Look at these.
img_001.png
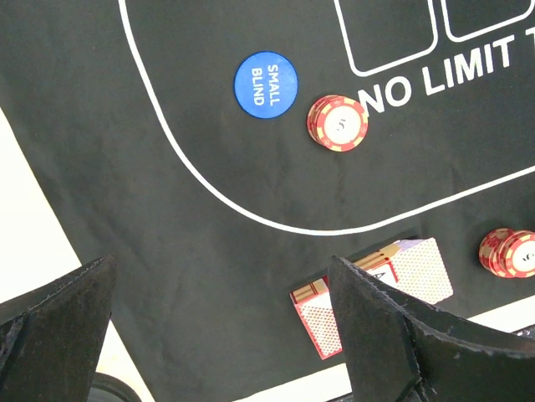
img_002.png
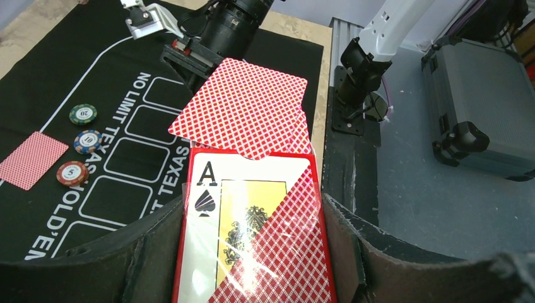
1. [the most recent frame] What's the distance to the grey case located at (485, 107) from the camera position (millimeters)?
Approximately 563 mm.
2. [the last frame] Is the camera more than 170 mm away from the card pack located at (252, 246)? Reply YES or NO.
NO.
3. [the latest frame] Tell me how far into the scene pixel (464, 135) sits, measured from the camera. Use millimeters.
I'd estimate 518 mm.
